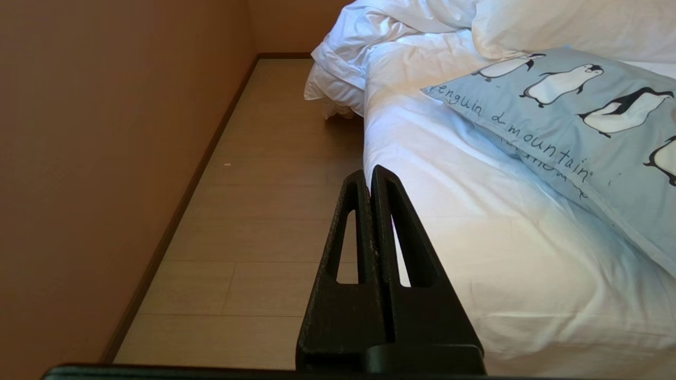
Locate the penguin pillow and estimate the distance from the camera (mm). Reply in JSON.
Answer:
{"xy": [571, 106], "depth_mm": 543}

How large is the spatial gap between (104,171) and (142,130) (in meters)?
0.238

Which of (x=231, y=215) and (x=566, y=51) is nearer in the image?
(x=566, y=51)

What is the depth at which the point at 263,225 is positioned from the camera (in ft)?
4.418

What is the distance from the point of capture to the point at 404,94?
856 millimetres

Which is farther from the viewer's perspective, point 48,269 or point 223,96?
point 223,96

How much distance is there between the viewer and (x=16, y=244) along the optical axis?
0.704 metres

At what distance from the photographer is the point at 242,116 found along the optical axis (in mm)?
1956

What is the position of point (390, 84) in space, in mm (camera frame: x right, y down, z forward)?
(132, -289, 915)

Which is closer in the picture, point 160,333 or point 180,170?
point 160,333

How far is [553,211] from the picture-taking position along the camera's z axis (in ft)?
1.786

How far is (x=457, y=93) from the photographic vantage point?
2.286ft

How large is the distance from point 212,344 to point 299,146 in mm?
1013

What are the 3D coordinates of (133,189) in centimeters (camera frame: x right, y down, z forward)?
(-67.0, -1.0, 108.8)

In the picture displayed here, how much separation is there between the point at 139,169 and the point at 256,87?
49.54 inches

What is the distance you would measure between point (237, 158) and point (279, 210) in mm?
432

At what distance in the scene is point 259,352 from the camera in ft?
3.217

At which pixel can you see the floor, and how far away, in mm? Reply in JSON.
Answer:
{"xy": [264, 210], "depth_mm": 1406}

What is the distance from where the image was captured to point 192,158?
1495mm
